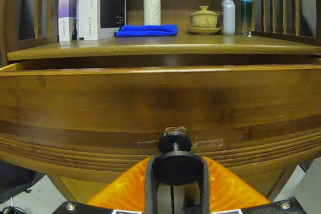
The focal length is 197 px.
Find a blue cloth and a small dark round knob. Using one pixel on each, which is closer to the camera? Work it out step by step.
Blue cloth: at (146, 30), depth ≈ 42.8 cm
Small dark round knob: at (175, 158), depth ≈ 11.7 cm
Compare the depths: 11.7 < 42.8
Closer: small dark round knob
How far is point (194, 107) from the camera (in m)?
0.14
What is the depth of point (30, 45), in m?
0.29
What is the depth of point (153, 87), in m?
0.14
